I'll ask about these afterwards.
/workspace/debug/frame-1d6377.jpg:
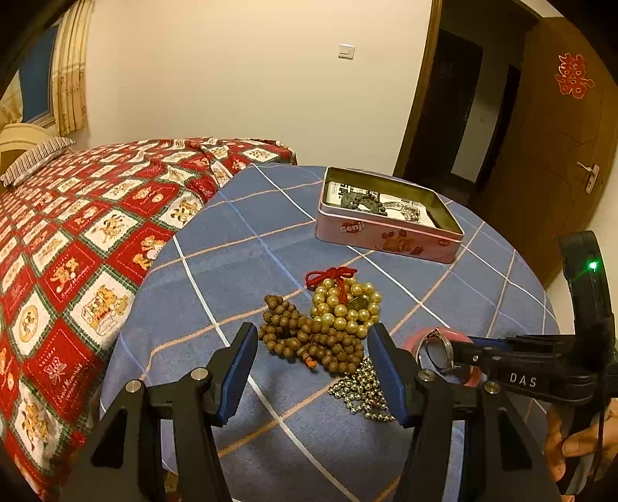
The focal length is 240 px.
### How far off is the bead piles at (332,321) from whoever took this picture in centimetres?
18.9 centimeters

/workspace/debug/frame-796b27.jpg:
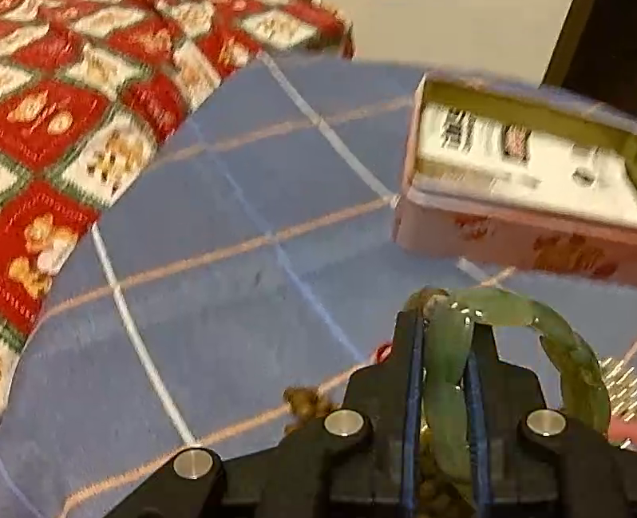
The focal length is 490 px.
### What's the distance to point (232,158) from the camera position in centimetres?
31.6 centimeters

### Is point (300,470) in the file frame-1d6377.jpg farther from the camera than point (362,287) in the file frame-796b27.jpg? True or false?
false

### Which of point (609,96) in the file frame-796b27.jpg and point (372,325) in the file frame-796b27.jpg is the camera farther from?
point (609,96) in the file frame-796b27.jpg

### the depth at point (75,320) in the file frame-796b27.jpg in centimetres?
21.2 centimeters

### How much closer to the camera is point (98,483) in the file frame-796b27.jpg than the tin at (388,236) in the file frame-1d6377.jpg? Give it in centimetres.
11.2 centimeters

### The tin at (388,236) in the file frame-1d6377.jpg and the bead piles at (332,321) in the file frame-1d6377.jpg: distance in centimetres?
14.2 centimeters

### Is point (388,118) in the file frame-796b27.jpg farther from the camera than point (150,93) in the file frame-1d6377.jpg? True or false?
false

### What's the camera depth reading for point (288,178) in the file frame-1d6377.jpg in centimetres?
39.9 centimeters

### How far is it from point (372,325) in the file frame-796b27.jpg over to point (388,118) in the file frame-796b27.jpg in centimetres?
20.4 centimeters

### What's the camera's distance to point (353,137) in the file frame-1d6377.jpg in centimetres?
129.9 centimeters

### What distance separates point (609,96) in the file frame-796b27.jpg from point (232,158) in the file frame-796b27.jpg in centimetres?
254.6 centimeters

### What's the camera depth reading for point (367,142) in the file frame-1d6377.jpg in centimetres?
130.2 centimeters

